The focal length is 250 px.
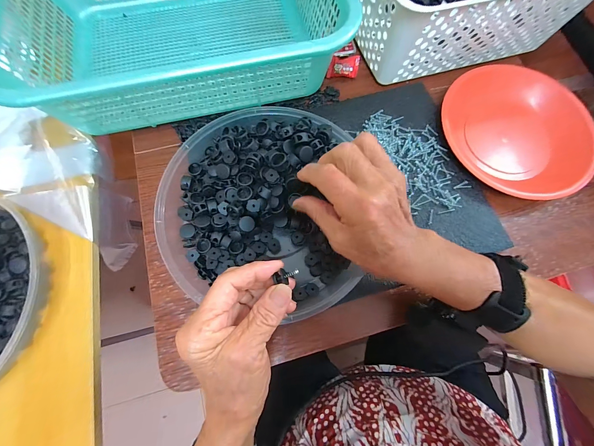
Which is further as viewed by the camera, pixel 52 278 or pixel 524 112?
pixel 524 112

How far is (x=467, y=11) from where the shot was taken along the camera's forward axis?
27.1 cm

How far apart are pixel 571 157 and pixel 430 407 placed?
0.36 m

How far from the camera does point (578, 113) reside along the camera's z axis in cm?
32.9

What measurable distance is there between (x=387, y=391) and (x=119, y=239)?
0.39m

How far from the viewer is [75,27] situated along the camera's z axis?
361 millimetres

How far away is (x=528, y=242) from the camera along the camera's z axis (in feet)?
1.02

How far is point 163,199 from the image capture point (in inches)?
10.34

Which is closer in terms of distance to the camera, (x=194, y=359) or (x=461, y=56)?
(x=194, y=359)

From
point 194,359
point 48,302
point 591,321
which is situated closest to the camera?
point 194,359

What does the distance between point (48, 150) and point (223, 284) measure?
309mm

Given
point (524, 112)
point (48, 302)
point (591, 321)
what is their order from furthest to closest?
point (524, 112)
point (48, 302)
point (591, 321)

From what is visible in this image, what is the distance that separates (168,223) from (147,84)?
14.8cm

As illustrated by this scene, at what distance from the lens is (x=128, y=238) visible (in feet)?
1.14

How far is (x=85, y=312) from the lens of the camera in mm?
267

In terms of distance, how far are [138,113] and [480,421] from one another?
0.54 metres

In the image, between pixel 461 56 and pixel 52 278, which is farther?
pixel 461 56

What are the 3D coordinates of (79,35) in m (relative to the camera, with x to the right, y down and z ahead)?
(-0.315, -0.272, 0.362)

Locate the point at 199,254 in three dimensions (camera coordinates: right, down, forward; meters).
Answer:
(-0.106, 0.034, 0.271)

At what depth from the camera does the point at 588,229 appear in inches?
12.42

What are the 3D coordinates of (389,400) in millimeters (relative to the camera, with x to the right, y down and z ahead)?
(106, 206, 290)

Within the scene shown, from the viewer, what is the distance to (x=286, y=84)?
30.9 cm

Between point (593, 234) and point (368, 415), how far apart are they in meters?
0.36
